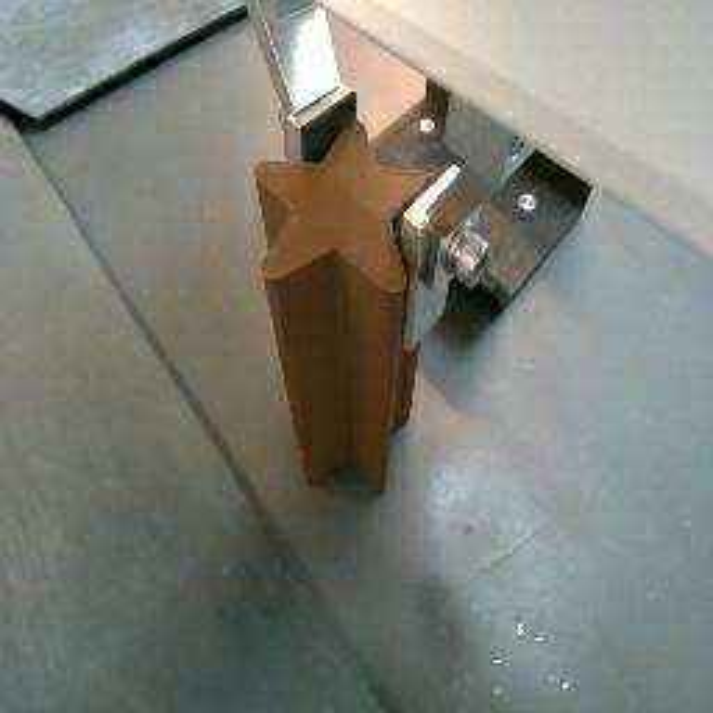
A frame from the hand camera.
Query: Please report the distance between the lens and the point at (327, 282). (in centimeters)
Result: ~11.7 cm
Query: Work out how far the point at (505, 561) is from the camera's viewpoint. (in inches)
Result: ~6.9 in
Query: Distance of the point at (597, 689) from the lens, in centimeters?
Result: ~15.6 cm
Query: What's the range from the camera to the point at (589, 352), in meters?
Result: ~0.216 m
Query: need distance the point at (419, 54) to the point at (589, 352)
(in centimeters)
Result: ~17.6 cm
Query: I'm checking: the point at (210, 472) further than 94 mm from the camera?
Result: Yes
